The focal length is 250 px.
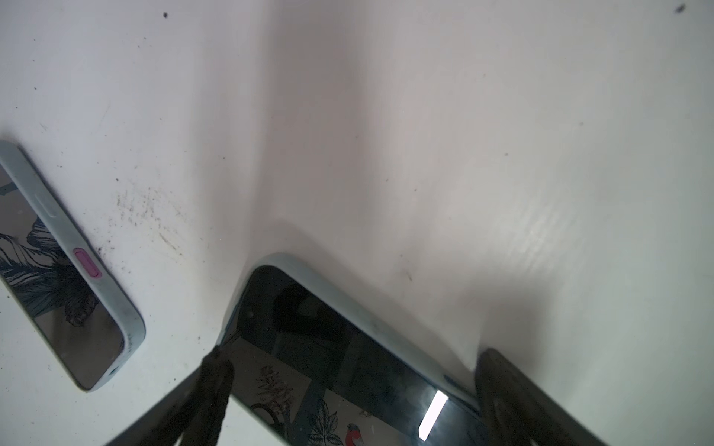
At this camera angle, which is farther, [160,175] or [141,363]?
[141,363]

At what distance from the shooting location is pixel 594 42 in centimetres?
7.2

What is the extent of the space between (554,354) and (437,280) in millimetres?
46

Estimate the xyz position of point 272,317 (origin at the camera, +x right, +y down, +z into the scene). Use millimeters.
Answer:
(-35, 39, 106)

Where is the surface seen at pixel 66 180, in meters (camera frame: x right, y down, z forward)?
(-0.170, -0.021, 0.147)

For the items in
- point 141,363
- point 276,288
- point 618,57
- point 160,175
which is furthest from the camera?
point 141,363

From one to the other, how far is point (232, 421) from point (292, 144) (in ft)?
0.481

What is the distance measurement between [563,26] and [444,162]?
1.87 inches

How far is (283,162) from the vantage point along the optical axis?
105mm

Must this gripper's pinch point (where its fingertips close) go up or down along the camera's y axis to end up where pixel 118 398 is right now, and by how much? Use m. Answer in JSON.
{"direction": "down", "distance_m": 0.063}

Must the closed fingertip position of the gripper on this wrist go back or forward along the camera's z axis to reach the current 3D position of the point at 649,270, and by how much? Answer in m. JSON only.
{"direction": "back", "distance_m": 0.018}

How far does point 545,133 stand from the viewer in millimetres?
78

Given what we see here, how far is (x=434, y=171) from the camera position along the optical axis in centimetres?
8.9

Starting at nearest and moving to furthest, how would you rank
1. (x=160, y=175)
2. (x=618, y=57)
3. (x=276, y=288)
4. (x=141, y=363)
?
(x=618, y=57)
(x=276, y=288)
(x=160, y=175)
(x=141, y=363)

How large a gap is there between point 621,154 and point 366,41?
0.086 meters

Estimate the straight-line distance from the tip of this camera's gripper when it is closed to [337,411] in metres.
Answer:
0.028

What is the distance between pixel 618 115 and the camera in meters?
0.073

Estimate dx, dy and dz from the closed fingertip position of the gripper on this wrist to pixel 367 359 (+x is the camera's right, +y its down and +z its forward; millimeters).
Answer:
(5, 0, 2)

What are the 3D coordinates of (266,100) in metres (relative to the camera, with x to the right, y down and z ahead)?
(-0.037, -0.046, 0.103)

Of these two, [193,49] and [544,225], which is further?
[193,49]

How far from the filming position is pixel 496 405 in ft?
0.271

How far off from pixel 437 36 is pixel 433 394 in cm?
11.6

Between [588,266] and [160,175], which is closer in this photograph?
[588,266]

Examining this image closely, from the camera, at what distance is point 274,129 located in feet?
0.342

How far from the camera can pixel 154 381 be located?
0.508ft

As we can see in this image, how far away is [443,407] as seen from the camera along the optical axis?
91 mm

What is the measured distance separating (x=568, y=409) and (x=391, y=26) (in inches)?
5.54
